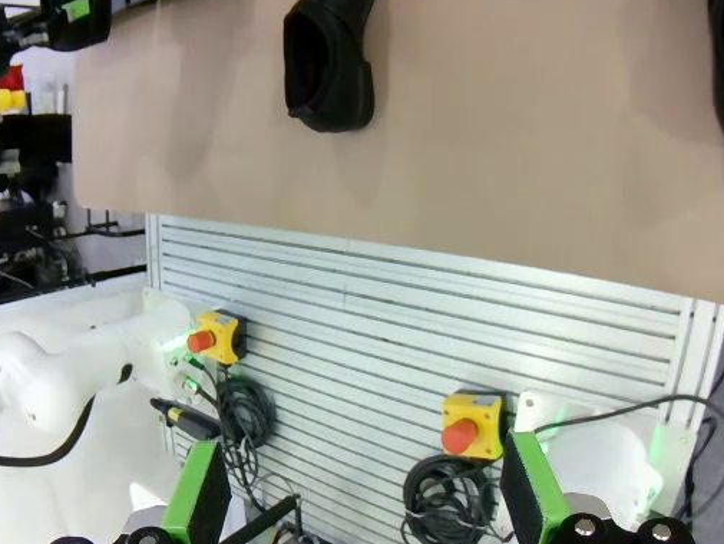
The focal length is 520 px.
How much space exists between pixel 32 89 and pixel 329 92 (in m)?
3.316

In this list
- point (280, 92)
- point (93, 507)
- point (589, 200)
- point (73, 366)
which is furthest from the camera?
point (93, 507)

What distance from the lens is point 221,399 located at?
3.154 ft

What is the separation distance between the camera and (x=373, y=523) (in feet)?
2.775

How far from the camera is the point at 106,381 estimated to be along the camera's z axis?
2.757 feet

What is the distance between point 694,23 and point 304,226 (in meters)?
0.490

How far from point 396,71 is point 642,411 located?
0.495m

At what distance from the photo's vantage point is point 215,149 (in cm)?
70.6

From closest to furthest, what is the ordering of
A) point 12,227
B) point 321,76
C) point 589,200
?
point 589,200 < point 321,76 < point 12,227

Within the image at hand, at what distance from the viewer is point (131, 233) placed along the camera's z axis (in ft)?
7.145

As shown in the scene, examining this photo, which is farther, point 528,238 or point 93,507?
point 93,507

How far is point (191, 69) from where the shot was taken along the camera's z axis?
2.321ft

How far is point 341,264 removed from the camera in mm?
789

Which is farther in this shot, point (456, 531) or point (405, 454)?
point (405, 454)

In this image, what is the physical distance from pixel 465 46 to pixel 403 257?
32.2 cm

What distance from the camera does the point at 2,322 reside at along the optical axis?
998 millimetres

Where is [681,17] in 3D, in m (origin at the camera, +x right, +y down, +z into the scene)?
(0.285, -0.231, 0.366)

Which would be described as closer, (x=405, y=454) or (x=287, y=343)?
(x=405, y=454)

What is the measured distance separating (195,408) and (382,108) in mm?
780

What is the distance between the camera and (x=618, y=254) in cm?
44.4

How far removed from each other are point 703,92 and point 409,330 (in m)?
0.502

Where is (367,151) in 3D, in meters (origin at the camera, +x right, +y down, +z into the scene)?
(0.006, -0.135, 0.574)

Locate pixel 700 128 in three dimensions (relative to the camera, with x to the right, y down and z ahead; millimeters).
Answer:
(297, -130, 381)
